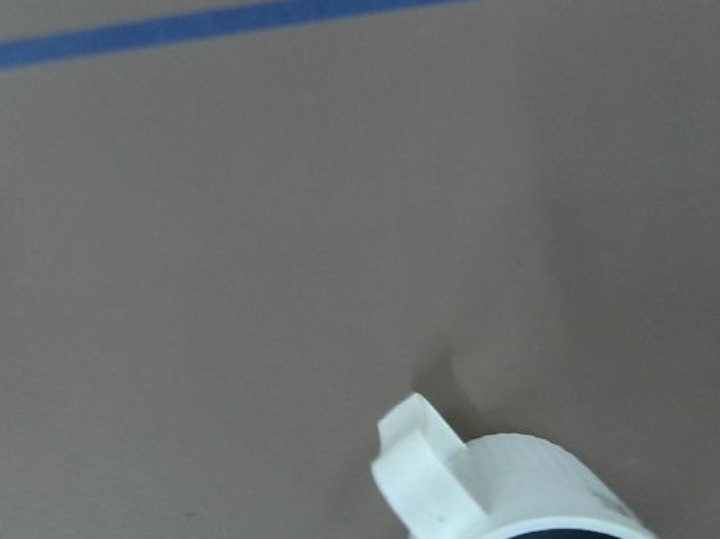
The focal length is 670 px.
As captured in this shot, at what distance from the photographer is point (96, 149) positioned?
0.865ft

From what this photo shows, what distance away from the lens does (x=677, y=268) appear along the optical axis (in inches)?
9.79

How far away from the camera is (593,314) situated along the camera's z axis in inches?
9.89

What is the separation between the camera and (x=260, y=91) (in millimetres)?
259

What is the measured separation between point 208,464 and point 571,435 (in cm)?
14.1

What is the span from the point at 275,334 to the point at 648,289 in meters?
0.143

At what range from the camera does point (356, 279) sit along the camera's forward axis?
25.7cm

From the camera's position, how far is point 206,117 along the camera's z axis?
26.1 cm

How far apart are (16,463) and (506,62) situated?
24.5 cm

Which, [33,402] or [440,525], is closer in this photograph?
[440,525]

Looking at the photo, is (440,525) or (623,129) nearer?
(440,525)

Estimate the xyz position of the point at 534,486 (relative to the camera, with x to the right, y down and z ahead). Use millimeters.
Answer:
(51, 63, 191)

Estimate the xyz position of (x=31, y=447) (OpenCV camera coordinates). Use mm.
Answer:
(-130, 70, 267)

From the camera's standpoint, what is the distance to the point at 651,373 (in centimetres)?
25.0

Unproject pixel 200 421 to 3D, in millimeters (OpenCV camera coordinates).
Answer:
(-62, 59, 262)

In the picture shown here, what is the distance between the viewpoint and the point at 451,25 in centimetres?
25.4

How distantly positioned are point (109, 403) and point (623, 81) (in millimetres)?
231

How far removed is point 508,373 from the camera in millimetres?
254

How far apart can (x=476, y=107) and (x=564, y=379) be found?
0.108 meters

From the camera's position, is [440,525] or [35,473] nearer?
[440,525]

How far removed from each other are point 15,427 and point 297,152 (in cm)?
15.5
